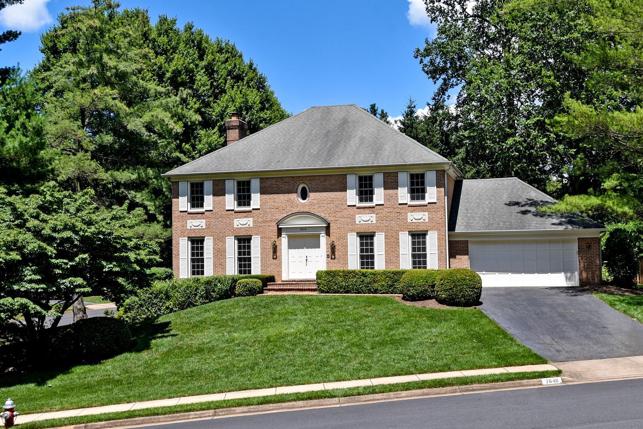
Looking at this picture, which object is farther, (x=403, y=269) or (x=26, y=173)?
(x=403, y=269)

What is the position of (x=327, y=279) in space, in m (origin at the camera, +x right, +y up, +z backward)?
(0.26, -3.00, -23.28)

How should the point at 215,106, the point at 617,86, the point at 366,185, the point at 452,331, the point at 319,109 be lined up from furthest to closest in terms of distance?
the point at 215,106 > the point at 319,109 > the point at 366,185 > the point at 617,86 > the point at 452,331

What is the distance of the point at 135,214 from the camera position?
683 inches

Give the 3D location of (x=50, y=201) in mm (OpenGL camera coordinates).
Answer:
(-8368, 404, -15929)

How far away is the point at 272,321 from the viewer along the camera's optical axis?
18128mm

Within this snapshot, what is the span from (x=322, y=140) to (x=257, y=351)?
1504cm

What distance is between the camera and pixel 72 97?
25.1m

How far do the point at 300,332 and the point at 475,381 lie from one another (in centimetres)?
647

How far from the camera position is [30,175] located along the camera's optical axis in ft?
57.1

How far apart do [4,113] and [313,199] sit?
1344 cm

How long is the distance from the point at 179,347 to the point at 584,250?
18229mm

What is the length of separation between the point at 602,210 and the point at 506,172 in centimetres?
1451

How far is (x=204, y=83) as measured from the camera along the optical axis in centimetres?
4106

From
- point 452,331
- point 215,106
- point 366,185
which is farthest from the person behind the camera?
point 215,106

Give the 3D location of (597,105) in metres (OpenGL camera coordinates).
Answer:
(13.75, 5.39, -25.33)

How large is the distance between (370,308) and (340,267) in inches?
242

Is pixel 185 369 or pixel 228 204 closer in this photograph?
pixel 185 369

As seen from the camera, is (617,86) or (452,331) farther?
(617,86)

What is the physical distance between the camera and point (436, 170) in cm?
2456

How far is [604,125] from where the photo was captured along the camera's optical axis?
18.7 meters

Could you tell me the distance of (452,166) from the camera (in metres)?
26.2

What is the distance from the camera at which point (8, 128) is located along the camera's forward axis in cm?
1693
